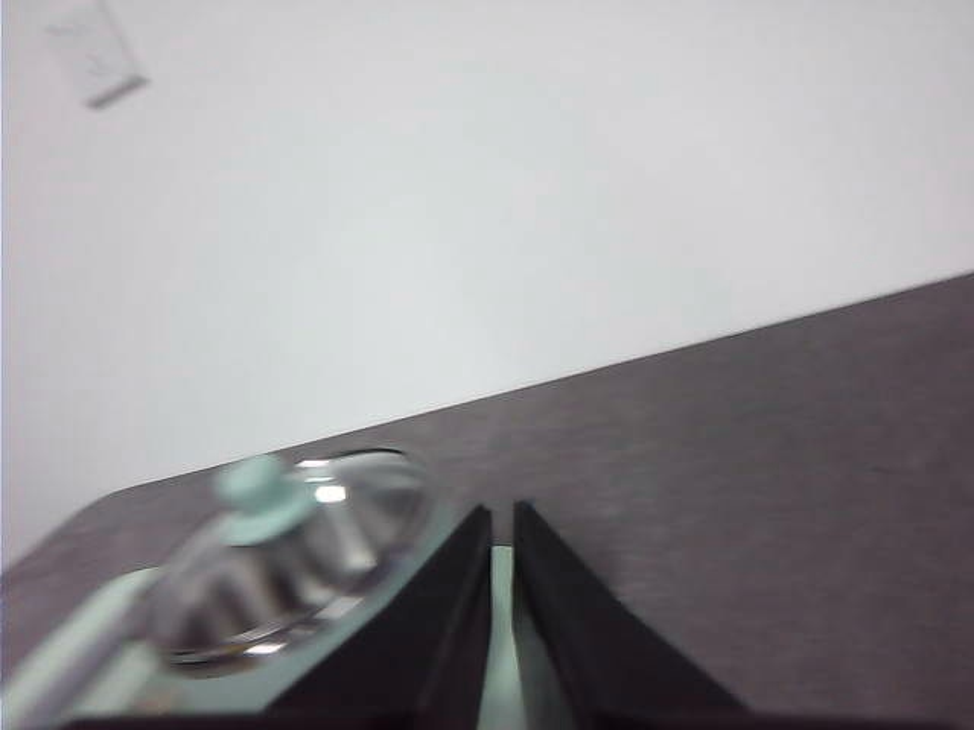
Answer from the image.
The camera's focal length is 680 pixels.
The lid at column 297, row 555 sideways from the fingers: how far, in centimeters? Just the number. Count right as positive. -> -9.9
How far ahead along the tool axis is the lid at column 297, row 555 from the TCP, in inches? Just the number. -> 6.8
